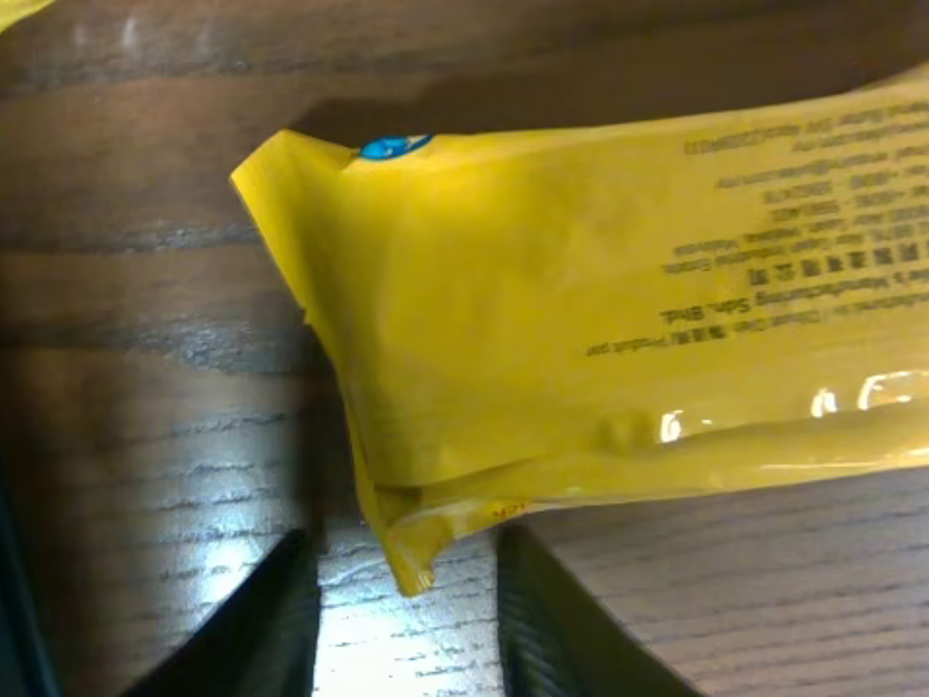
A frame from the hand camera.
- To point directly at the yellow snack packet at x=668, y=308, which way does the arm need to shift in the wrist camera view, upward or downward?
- up
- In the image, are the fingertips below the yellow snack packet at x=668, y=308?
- yes
